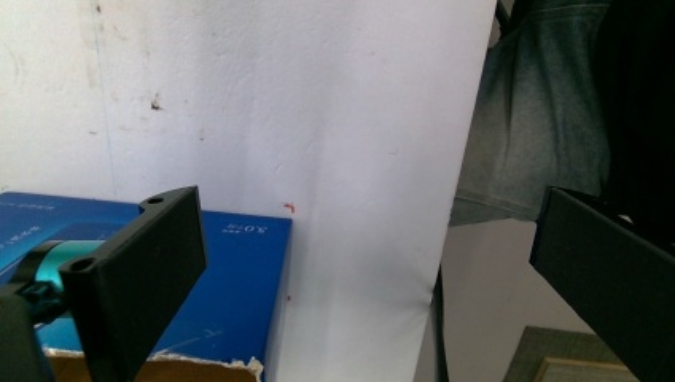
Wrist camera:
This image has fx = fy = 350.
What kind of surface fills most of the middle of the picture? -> It is a plain white surface with some small marks and stains.
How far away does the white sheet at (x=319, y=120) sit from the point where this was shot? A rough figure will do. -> 0.28 m.
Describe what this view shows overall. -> Two black gripper jaws reach in from the left and right over a scuffed white surface. A blue cardboard item with a torn edge lies at the lower left, with a teal and black part near it. On the right, past the edge of the white surface, there is faded dark denim-like fabric and a pale floor.
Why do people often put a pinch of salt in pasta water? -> It seasons the pasta as it cooks.
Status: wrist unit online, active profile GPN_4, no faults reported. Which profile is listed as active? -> GPN_4
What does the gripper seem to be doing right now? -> Its jaws are open and not clearly holding anything, so the exact task is unclear.
